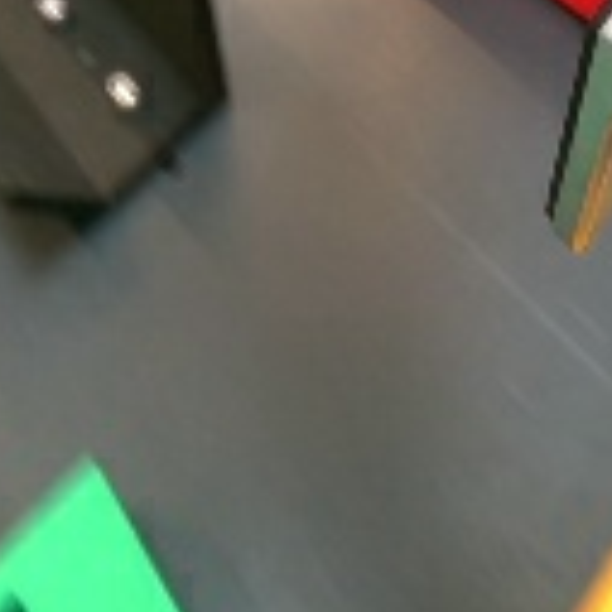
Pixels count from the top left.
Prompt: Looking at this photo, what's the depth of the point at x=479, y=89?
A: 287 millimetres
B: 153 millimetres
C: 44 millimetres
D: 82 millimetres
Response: A

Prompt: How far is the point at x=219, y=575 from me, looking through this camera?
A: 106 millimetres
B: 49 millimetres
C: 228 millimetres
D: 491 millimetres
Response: C

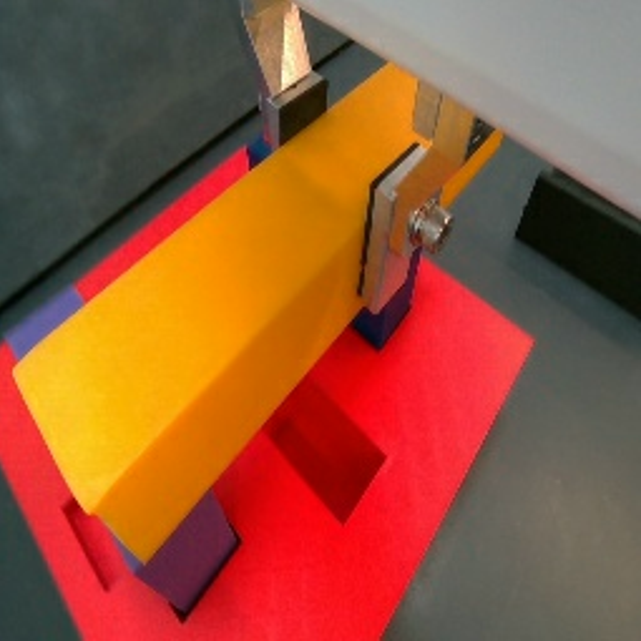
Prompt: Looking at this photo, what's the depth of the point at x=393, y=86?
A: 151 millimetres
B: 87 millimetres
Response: A

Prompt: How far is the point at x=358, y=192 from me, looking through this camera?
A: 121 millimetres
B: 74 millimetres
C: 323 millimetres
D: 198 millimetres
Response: A

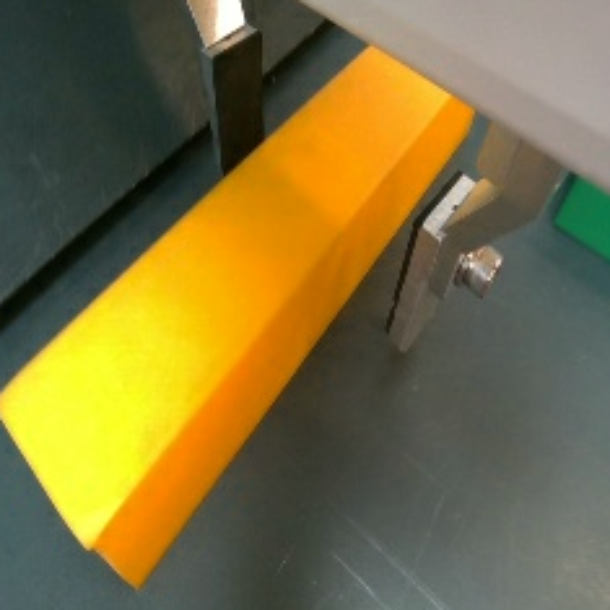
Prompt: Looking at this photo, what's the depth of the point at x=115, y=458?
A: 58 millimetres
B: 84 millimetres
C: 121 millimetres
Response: B

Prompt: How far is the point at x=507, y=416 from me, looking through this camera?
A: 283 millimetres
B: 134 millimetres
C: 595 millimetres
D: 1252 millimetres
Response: B

